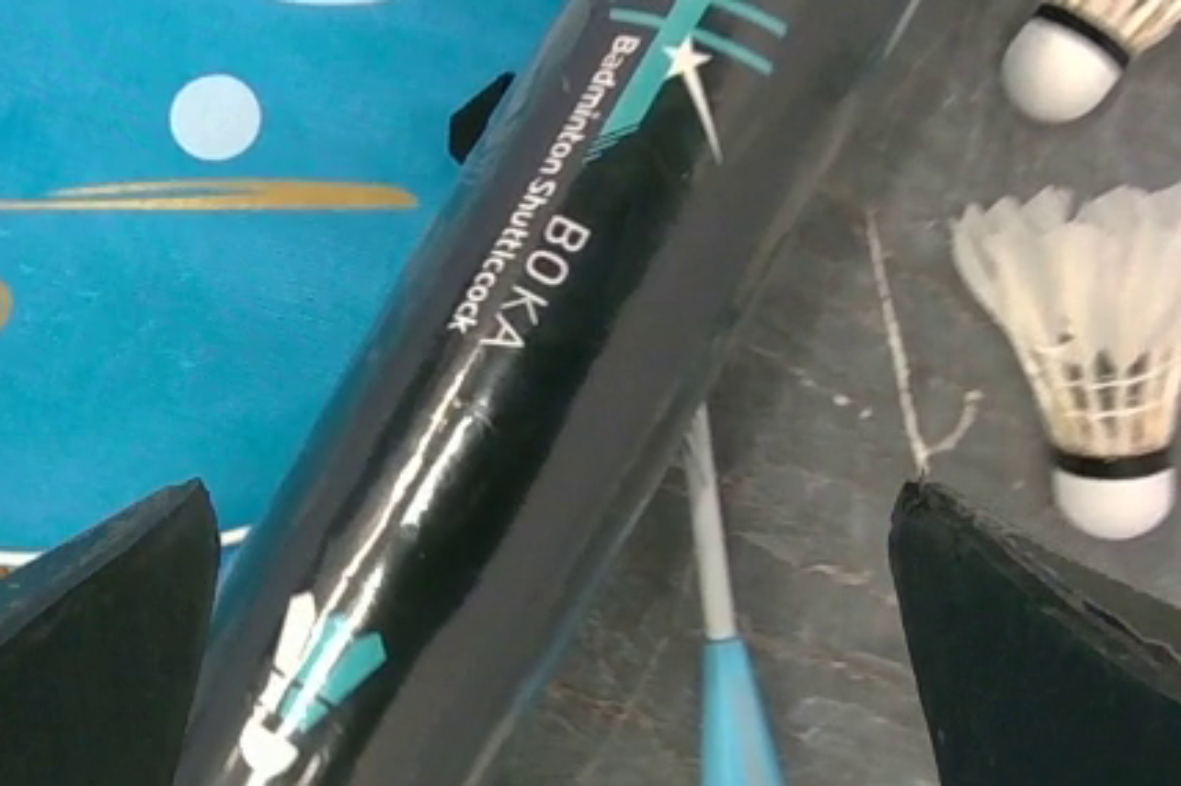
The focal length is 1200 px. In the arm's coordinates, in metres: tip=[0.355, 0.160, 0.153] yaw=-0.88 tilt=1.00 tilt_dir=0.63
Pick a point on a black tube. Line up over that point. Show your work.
Black tube: at (478, 472)
Spot straight below the gripper: (519, 505)
Offset right in the picture ≈ -0.008 m
Offset up in the picture ≈ 0.006 m
Picture right, in the arm's axes = (cos(yaw), sin(yaw)) = (cos(-0.88), sin(-0.88)) = (0.637, -0.771)
Picture up, in the arm's axes = (-sin(yaw), cos(yaw)) = (0.771, 0.637)
Move = offset right × picture right + offset up × picture up = -0.008 × (0.637, -0.771) + 0.006 × (0.771, 0.637) = (0.000, 0.010) m
Goal = tip + move = (0.355, 0.160) + (0.000, 0.010) = (0.355, 0.170) m
Distance to move = √(0.000² + 0.010²) = 0.010 m
Lined up to begin with (within 0.02 m)? 0.010 < 0.02, so yes
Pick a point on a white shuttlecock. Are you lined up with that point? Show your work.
White shuttlecock: at (1094, 279)
Spot straight below the gripper: (519, 505)
Offset right in the picture ≈ 0.124 m
Offset up in the picture ≈ 0.048 m
Picture right, in the arm's axes = (cos(yaw), sin(yaw)) = (cos(-0.88), sin(-0.88)) = (0.637, -0.771)
Picture up, in the arm's axes = (-sin(yaw), cos(yaw)) = (0.771, 0.637)
Move = offset right × picture right + offset up × picture up = 0.124 × (0.637, -0.771) + 0.048 × (0.771, 0.637) = (0.116, -0.065) m
Goal = tip + move = (0.355, 0.160) + (0.116, -0.065) = (0.471, 0.095) m
Distance to move = √(0.116² + (-0.065)²) = 0.133 m
Lined up (within 0.02 m)? 0.133 ≥ 0.02, so no
